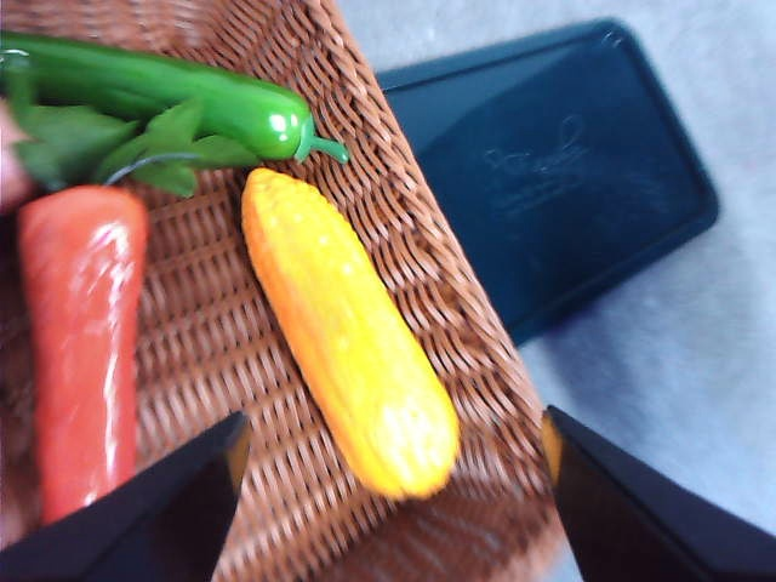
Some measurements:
**Taking image rows numbered from the bottom, is the row of the red vegetable located at column 79, row 341 minus the row of the green pepper located at column 159, row 102 positive or negative?
[a] positive
[b] negative**
b

**From the camera's view, to which side is the green pepper located at column 159, row 102 displaced from the gripper, right or left?
[a] left
[b] right**
a

